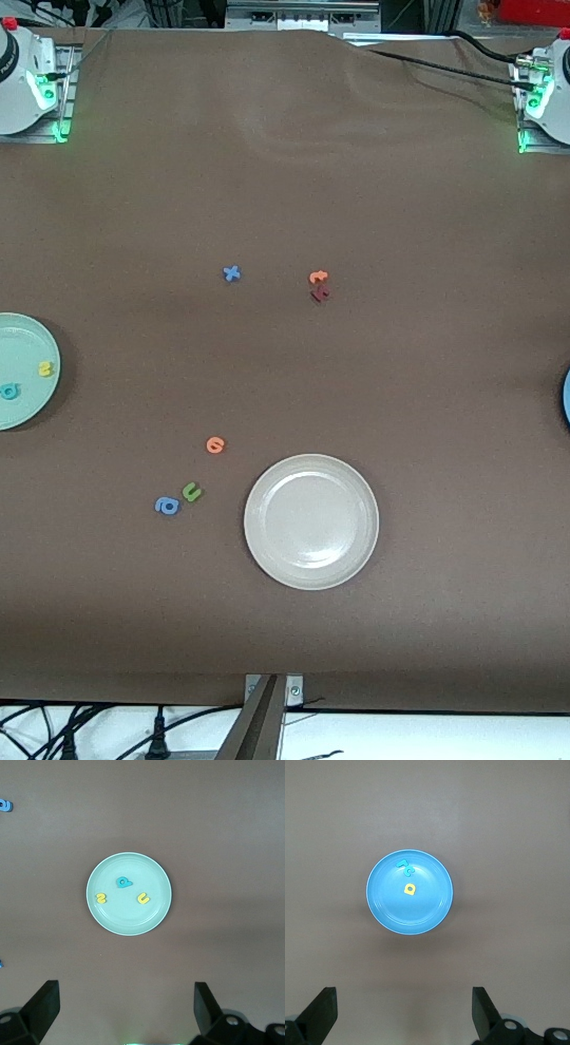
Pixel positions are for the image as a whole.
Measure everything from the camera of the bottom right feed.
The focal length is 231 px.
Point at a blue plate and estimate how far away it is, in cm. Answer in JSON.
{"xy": [406, 915], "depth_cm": 55.5}
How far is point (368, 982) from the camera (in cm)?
60.0
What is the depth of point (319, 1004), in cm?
12.5
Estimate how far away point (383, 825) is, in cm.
52.1
